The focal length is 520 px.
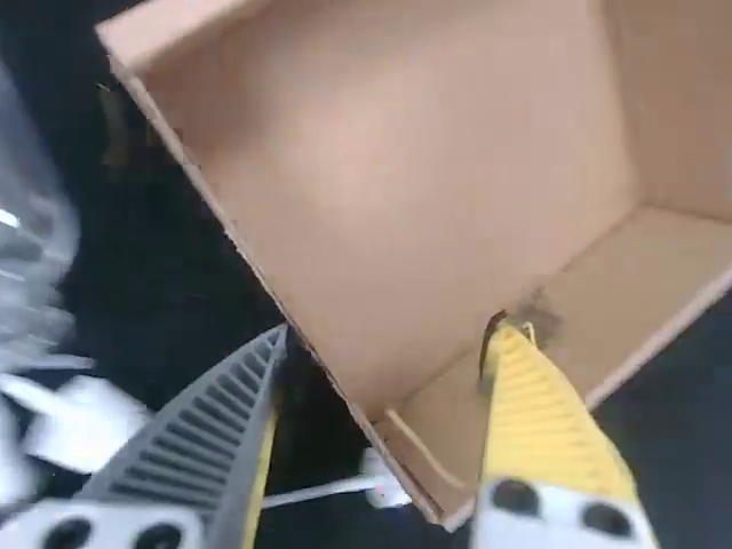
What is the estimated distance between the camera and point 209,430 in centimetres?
9.2

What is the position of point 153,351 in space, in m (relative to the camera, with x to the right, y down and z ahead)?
(-0.065, 0.027, 0.168)

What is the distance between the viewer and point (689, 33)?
17.7 cm

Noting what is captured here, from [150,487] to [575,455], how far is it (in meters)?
0.066

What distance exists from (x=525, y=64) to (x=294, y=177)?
0.315ft

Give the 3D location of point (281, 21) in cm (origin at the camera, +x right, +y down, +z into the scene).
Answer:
(-2.1, -7.2, 15.3)

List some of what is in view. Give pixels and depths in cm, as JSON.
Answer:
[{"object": "box wall", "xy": [379, 205], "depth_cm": 18.2}]

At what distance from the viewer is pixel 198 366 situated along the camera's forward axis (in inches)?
6.92

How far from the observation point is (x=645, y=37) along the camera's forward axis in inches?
7.45

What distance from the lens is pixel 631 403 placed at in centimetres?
28.0

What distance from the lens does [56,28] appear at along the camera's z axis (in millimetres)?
136

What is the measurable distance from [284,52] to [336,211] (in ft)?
0.171

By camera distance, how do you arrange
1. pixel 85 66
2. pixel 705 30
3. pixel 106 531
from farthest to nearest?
pixel 705 30 → pixel 85 66 → pixel 106 531

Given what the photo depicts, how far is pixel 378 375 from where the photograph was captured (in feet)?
0.605

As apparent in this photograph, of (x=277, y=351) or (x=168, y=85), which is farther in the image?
(x=168, y=85)

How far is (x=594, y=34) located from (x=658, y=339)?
0.378ft

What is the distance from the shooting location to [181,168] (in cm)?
15.7

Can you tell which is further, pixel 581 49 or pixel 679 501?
pixel 679 501
